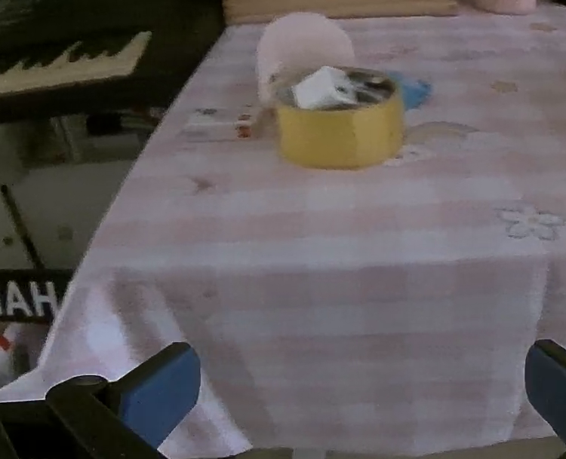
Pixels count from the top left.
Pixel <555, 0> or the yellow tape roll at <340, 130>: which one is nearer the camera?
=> Pretty sure it's the yellow tape roll at <340, 130>.
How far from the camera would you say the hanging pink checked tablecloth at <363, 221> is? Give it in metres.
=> Its depth is about 0.328 meters.
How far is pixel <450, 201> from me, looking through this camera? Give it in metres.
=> Close to 0.333 meters.
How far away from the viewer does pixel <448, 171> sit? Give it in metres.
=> Depth: 0.359 meters.
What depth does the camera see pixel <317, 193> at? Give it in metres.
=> 0.355 meters, roughly.
